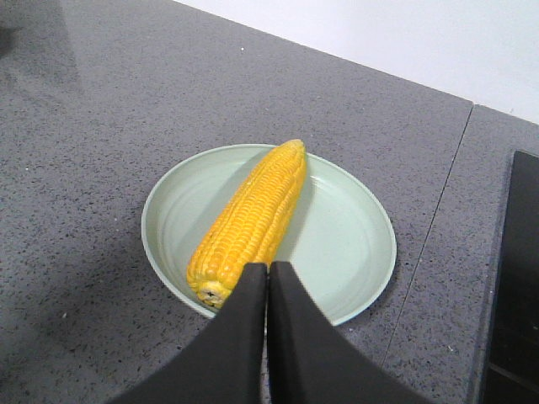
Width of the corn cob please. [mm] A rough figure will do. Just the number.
48
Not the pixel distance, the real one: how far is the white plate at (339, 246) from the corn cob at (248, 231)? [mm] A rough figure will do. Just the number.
77
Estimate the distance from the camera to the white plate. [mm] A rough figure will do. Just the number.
315
